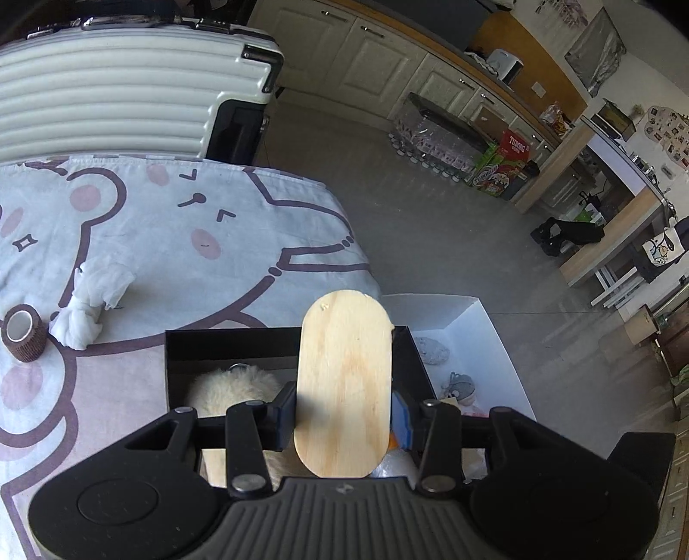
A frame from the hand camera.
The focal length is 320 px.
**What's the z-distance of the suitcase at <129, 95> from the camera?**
Roughly 0.261 meters.

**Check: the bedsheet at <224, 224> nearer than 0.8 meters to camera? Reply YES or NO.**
YES.

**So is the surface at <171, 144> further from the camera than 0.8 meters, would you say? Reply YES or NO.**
NO.

